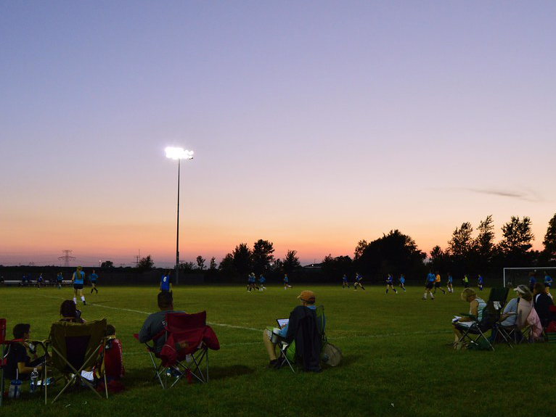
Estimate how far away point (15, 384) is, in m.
7.12
